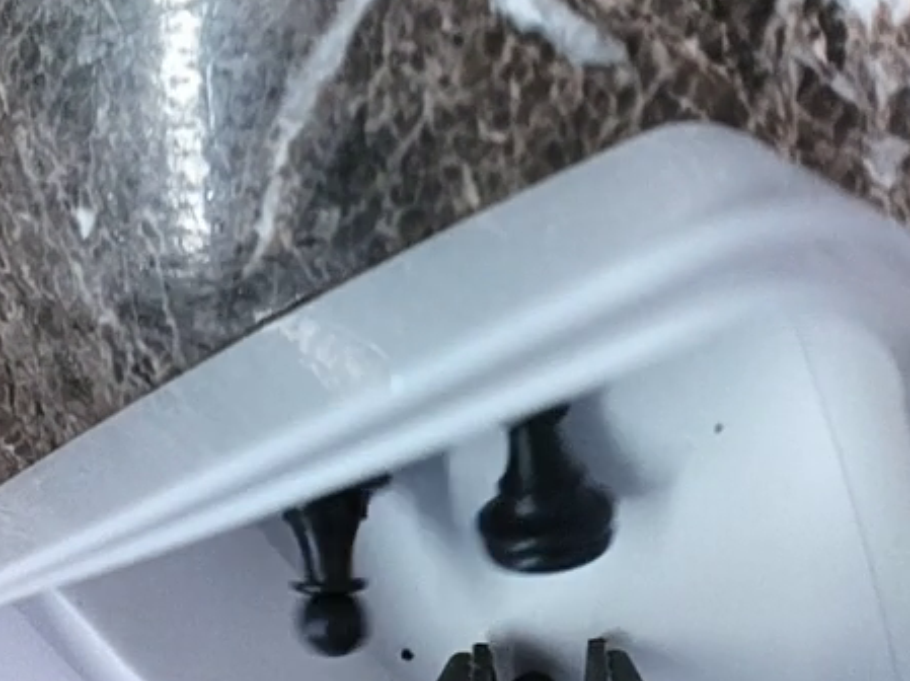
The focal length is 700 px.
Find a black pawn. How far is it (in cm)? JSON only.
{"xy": [548, 519], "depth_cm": 7.6}
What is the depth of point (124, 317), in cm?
8.4
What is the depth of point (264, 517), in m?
0.09
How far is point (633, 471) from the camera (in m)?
0.08
